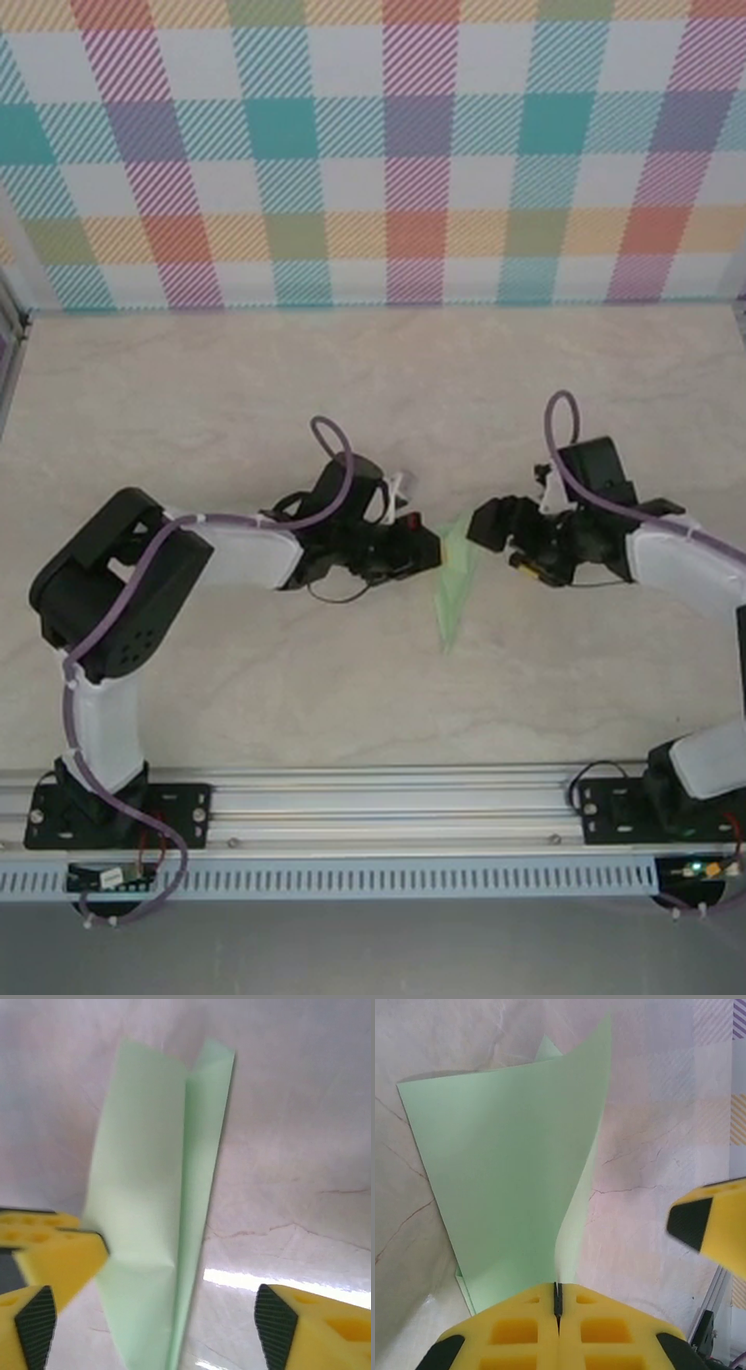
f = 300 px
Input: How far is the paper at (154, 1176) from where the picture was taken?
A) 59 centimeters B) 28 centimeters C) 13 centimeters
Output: C) 13 centimeters
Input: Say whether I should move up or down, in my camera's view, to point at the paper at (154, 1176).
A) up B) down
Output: A) up
